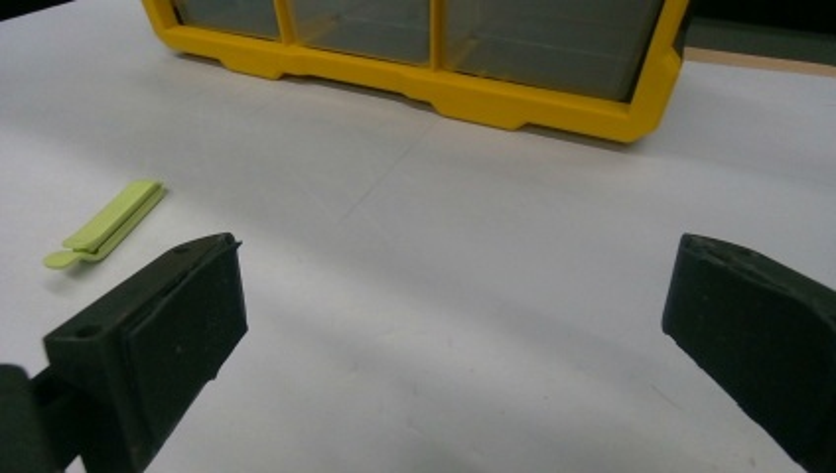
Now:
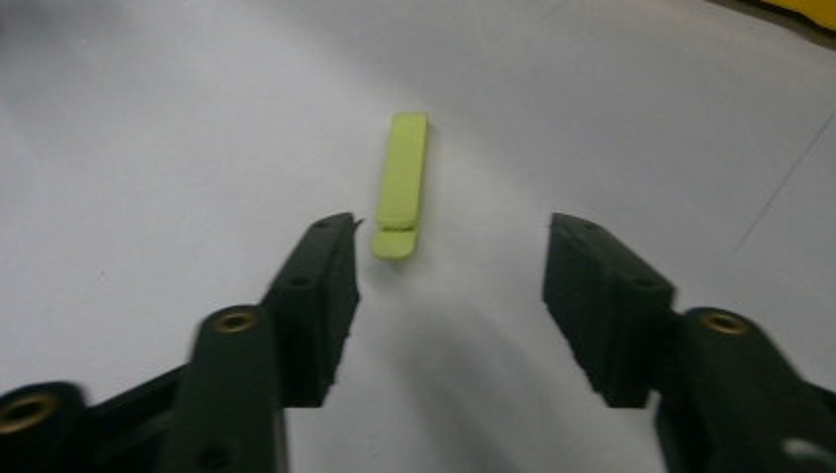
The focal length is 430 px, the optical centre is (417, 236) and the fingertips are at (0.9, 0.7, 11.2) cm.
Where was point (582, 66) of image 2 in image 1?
[269, 139]
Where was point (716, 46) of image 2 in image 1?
[357, 116]
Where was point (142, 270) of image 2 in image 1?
out of view
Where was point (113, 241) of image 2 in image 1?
out of view
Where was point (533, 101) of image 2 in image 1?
[230, 164]
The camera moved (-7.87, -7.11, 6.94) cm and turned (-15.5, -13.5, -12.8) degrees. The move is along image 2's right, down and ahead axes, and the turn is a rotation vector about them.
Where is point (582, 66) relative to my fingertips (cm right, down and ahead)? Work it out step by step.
Same point in image 1: (269, 139)
Lens distortion: small
With the camera's turn undone = (269, 139) rotated by (15.5, 13.5, 12.8) degrees = (405, -8)
Disparity in x = 405 - 582 = -177 px
Pixels from centre = 405 - 417 = -12 px
Depth = (focal length * move right - pixels from centre * move ahead) / disparity = (430 * (-7.87) - (-12) * 6.94) / (-177) = (-3384.1 - (-83.28)) / (-177) = -3300.82 / (-177) = 18.6 cm
Right of the camera = (x - centre x) * depth / focal length = (582 - 417) * 18.6 / 430 = 7.1 cm
Down from the camera = (y - centre y) * depth / focal length = (66 - 236) * 18.6 / 430 = -7.4 cm
From the fingertips = (right, down, depth) - fingertips = (7.1, -7.4, 18.6) - (0.9, 0.7, 11.2) = (6.2, -8.1, 7.4) cm
Is that point where the fingertips would close? no
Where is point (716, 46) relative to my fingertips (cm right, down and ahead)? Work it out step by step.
Same point in image 1: (357, 116)
Lens distortion: small
With the camera's turn undone = (357, 116) rotated by (15.5, 13.5, 12.8) degrees = (504, -24)
Disparity in x = 504 - 716 = -212 px
Pixels from centre = 504 - 417 = 87 px
Depth = (focal length * move right - pixels from centre * move ahead) / disparity = (430 * (-7.87) - 87 * 6.94) / (-212) = (-3384.1 - 603.78) / (-212) = -3987.88 / (-212) = 18.8 cm
Right of the camera: about 13.2 cm
Down from the camera: about -8.4 cm
From the fingertips = (right, down, depth) - fingertips = (13.2, -8.4, 18.8) - (0.9, 0.7, 11.2) = (12.3, -9.1, 7.6) cm
Is that point where the fingertips would close? no
